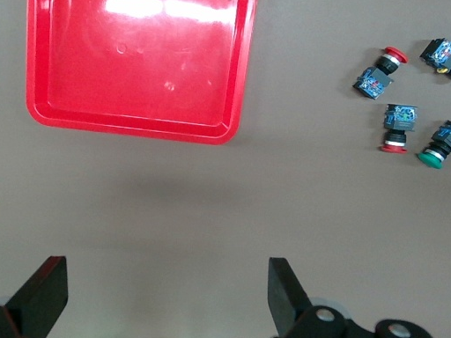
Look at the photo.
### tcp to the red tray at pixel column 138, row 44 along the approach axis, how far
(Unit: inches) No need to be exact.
approximately 15 inches

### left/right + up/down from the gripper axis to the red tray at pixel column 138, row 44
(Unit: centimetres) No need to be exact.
7 centimetres to the left, 17 centimetres up

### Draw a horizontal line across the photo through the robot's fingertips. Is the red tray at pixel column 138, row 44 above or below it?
above

